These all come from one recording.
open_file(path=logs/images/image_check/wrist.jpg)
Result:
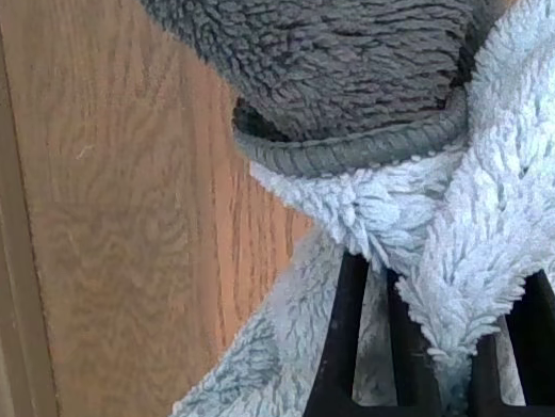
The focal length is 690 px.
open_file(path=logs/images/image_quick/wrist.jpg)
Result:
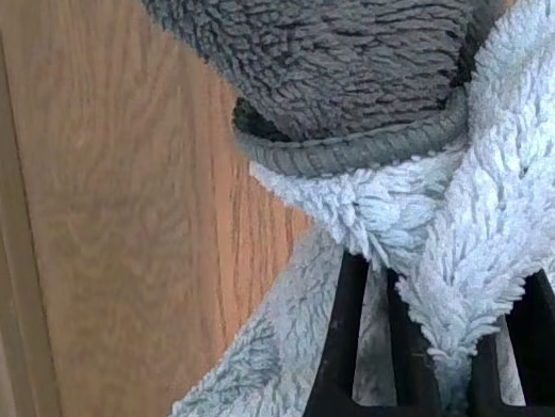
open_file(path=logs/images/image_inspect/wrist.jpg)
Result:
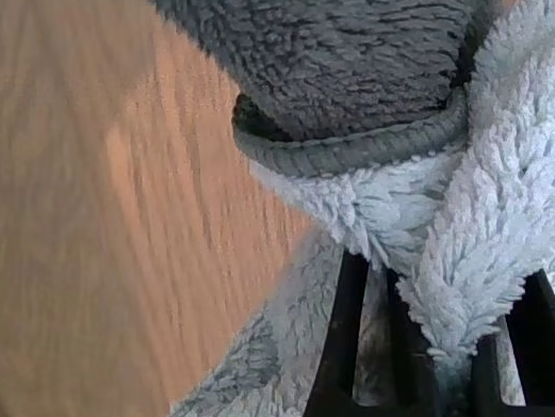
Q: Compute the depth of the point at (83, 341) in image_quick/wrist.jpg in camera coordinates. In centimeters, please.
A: Approximately 56.2cm.
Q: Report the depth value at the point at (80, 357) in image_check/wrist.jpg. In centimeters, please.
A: Approximately 56.4cm.
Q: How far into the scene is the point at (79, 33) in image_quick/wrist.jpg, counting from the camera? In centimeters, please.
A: Approximately 46.4cm.
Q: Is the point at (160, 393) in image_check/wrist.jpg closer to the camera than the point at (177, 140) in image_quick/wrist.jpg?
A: Nope.
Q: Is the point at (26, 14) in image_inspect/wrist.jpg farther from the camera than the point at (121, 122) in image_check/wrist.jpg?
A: Nope.
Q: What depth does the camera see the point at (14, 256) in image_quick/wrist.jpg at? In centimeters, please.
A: Approximately 50.3cm.
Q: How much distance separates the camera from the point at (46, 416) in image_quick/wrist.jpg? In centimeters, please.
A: Approximately 56.9cm.
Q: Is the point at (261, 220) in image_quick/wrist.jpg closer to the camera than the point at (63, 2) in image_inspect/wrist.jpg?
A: Nope.
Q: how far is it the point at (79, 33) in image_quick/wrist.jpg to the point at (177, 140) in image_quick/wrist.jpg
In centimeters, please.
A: Approximately 8.9cm.
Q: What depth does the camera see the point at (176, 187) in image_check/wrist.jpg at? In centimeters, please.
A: Approximately 50.0cm.
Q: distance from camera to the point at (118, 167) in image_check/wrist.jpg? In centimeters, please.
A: Approximately 49.9cm.
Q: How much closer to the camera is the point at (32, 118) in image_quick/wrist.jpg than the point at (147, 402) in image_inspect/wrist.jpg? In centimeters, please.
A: 10.6cm.
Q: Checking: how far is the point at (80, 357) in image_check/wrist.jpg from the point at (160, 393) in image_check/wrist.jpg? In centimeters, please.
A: Approximately 6.7cm.
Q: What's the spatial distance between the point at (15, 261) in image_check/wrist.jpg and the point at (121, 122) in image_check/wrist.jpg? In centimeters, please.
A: Approximately 12.3cm.
